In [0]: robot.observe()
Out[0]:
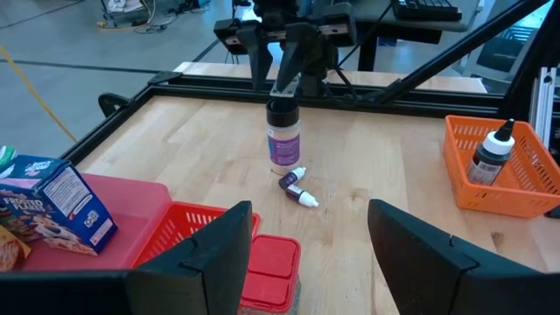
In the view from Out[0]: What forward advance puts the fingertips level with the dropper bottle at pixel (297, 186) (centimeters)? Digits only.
29
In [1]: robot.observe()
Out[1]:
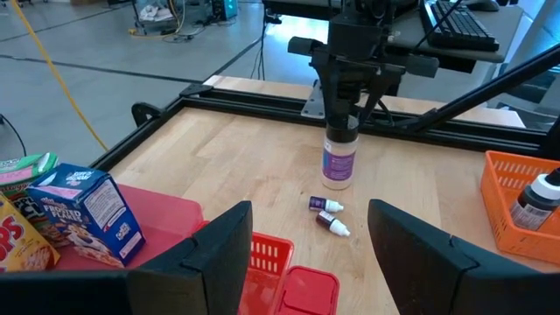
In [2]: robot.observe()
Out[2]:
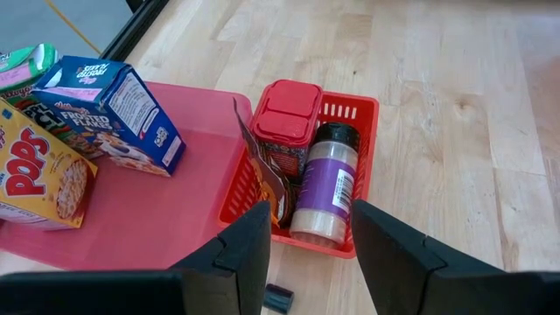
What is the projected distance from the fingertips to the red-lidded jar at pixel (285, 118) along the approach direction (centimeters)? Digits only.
13
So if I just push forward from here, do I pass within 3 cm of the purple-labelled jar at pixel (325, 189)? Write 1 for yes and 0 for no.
0
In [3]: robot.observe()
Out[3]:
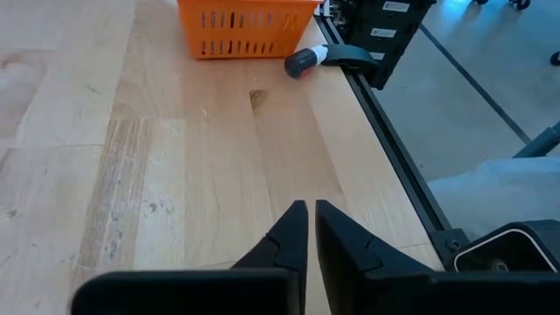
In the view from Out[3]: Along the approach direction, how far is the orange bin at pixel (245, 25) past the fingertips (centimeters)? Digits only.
14
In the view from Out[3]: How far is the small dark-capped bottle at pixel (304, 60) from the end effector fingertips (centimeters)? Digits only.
16
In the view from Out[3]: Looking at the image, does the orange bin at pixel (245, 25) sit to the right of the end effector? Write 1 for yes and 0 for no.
0
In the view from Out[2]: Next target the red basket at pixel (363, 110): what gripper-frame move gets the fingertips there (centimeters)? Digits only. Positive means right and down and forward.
[+7, -1, +18]
